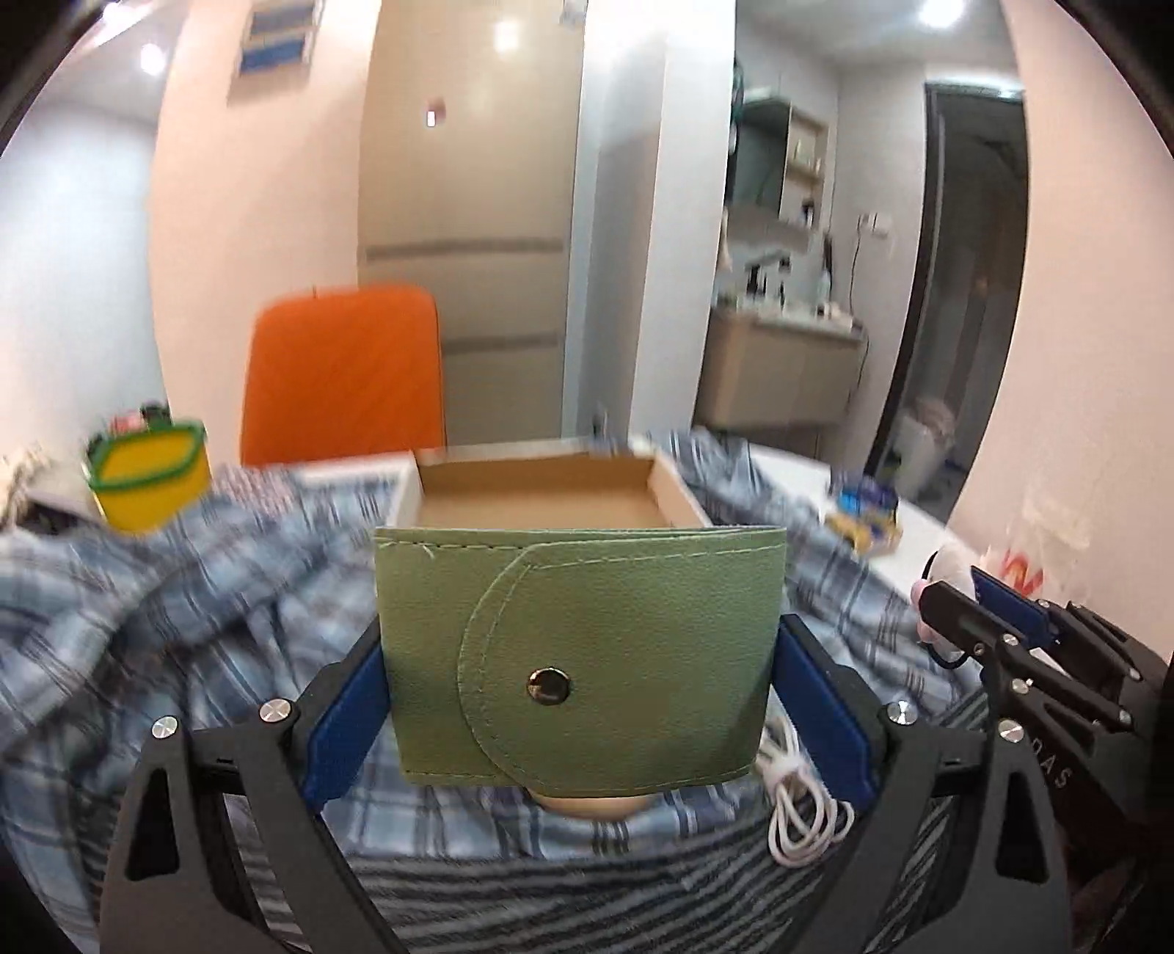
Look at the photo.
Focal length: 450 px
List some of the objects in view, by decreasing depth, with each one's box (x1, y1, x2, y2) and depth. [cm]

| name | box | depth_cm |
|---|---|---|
| black faucet | [745, 248, 790, 297] | 168.0 |
| beige cabinet | [696, 311, 863, 431] | 143.6 |
| beige cabinet | [359, 0, 583, 443] | 73.9 |
| orange chair | [240, 285, 445, 466] | 60.2 |
| cardboard box | [388, 440, 710, 530] | 43.1 |
| white cable | [755, 713, 855, 868] | 17.9 |

